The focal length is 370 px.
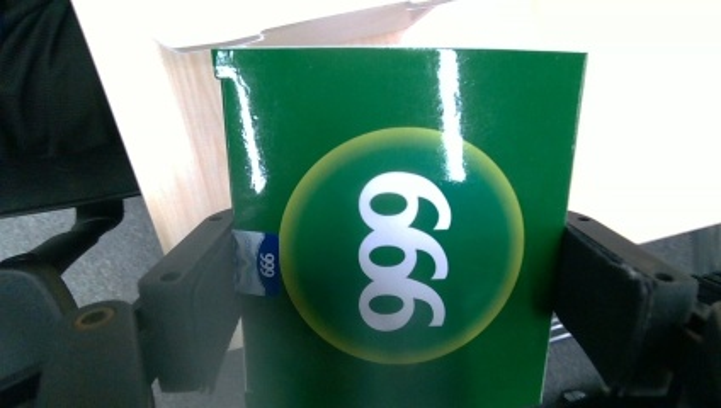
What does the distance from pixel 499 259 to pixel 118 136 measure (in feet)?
1.374

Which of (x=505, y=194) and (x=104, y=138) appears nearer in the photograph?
(x=505, y=194)

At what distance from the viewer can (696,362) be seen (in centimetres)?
5.9

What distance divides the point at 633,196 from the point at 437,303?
0.352 metres

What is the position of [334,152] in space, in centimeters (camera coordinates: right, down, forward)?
(-0.5, -1.1, 7.6)

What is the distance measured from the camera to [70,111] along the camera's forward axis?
342 mm

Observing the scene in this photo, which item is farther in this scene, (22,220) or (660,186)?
(22,220)

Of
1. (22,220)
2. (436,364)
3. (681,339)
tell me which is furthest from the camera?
(22,220)

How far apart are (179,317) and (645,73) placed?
39.6 cm

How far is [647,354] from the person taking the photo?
0.209 ft

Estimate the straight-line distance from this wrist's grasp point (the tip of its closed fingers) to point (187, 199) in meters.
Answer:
0.244

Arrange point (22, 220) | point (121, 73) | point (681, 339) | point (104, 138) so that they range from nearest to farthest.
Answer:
point (681, 339) → point (121, 73) → point (104, 138) → point (22, 220)

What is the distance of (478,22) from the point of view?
0.294m

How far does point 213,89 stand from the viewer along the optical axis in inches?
11.29

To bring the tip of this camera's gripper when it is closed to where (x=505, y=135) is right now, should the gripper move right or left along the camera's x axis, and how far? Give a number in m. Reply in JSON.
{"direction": "right", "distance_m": 0.021}

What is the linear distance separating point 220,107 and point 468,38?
205 millimetres

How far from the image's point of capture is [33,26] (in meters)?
0.320

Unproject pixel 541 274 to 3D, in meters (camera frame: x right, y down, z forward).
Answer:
(0.041, 0.016, 0.084)

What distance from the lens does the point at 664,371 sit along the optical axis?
0.065 meters

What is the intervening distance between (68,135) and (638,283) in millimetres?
452

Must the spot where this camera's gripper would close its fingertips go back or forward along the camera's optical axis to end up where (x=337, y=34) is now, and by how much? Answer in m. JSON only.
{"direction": "forward", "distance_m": 0.131}

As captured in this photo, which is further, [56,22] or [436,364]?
[56,22]

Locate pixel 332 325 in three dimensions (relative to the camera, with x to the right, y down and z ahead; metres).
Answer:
(-0.006, 0.028, 0.084)

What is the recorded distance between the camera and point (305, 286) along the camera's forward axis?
0.082m

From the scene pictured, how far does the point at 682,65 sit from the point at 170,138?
43.4cm

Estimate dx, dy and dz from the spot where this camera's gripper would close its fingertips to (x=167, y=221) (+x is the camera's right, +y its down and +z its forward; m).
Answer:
(-0.169, 0.009, 0.194)

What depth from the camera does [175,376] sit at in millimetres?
67
